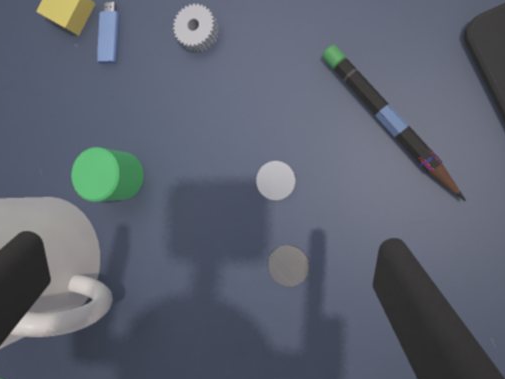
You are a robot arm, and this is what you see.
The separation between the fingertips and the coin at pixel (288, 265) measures 10.7 cm.
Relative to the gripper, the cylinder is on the left.
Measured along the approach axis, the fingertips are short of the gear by 15.0 cm.
